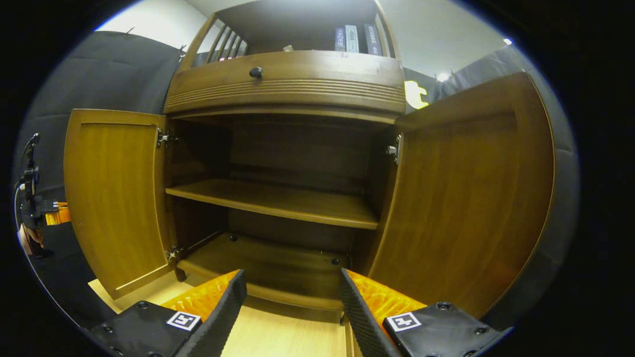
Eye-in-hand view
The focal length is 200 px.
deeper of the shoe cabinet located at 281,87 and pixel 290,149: pixel 290,149
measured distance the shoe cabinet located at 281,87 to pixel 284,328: 694 millimeters
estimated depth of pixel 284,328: 383 millimeters
